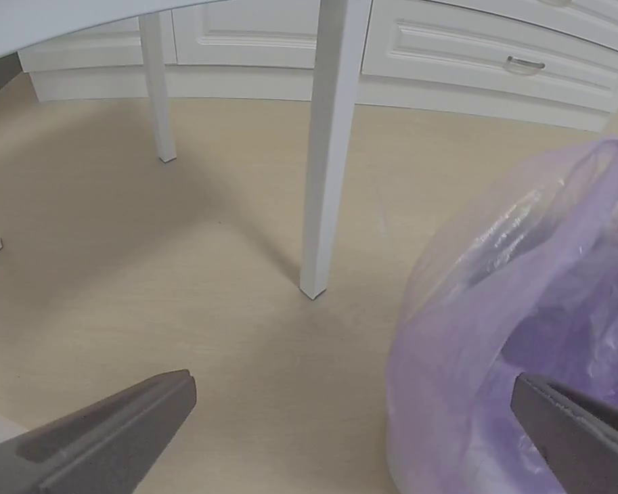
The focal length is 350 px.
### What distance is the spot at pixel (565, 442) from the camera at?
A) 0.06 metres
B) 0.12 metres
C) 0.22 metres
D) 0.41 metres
A

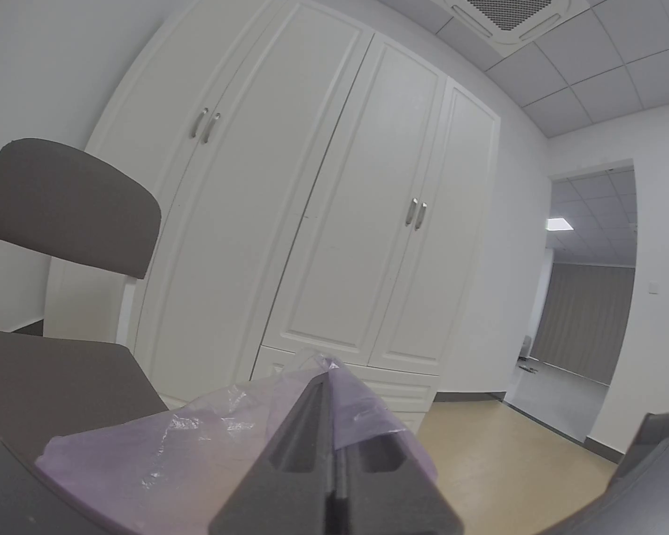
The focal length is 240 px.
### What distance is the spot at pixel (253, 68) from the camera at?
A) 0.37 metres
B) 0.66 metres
B

